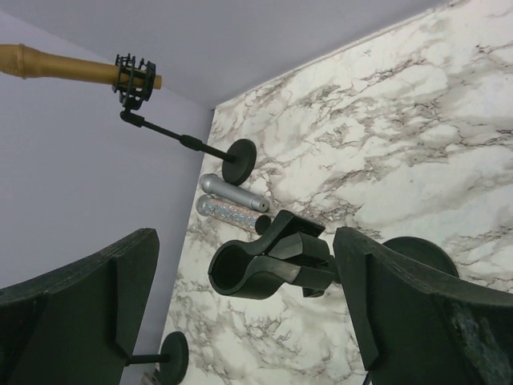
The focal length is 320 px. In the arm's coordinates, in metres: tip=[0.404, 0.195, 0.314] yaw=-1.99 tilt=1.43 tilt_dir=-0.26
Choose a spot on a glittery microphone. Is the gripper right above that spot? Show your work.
Glittery microphone: pixel (246, 220)
Spot straight below the gripper: (467, 299)
Gap right in the picture ≈ -0.308 m
Gap up in the picture ≈ 0.177 m
Picture right, in the arm's axes = (cos(yaw), sin(yaw)) = (cos(-1.99), sin(-1.99)) = (-0.407, -0.913)
Picture up, in the arm's axes = (-sin(yaw), cos(yaw)) = (0.913, -0.407)
Move = gap right × picture right + gap up × picture up = -0.308 × (-0.407, -0.913) + 0.177 × (0.913, -0.407) = (0.287, 0.209) m
Target = tip + move = (0.404, 0.195) + (0.287, 0.209) = (0.691, 0.404) m
Length of the move = √(0.287² + 0.209²) = 0.355 m
Lined up (within 0.02 m)? 0.355 ≥ 0.02, so no
